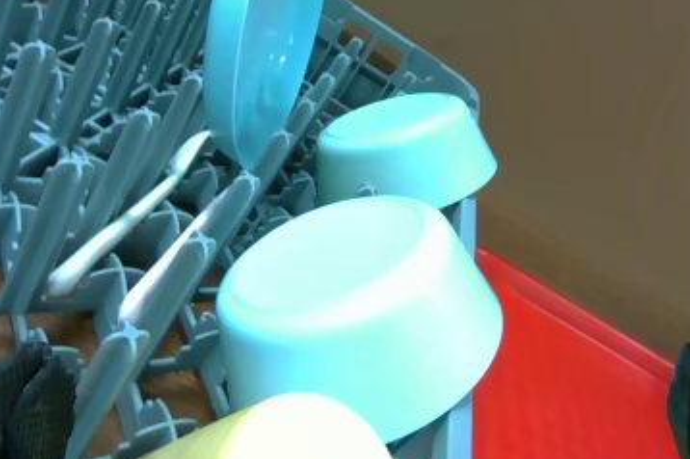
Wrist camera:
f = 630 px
Keeping the red tray near (x=573, y=442) where it is, which way must the cup be moved to reach it, right or left?
right
Is the gripper opening of 58mm too narrow to fit around the cup? Yes or no?
yes
Would you say the red tray near (x=573, y=442) is farther from the viewer than the cup, or closer to the viewer?
farther
The cup doesn't move. Which direction in the frame, up or down, does the red tray near (x=573, y=442) have to travel to reach it?
up
